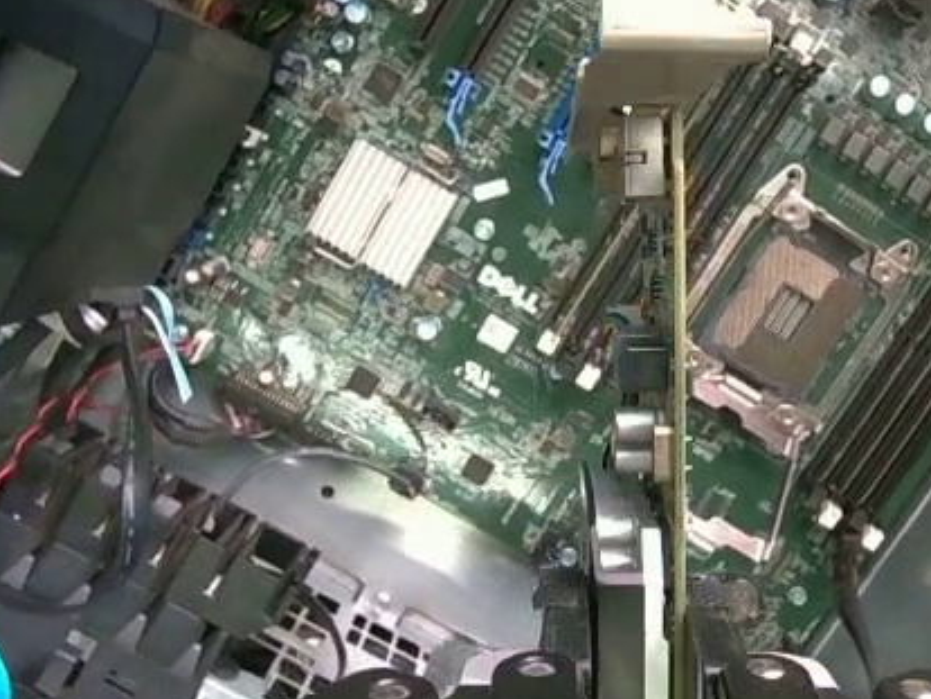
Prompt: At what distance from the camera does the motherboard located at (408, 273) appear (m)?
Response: I'd say 0.342 m.

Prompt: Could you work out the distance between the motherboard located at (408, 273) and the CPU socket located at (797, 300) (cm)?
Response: I get 15.6 cm.

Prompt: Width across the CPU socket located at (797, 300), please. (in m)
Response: That'd be about 0.078 m.

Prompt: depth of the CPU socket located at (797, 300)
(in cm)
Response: About 36.0 cm.

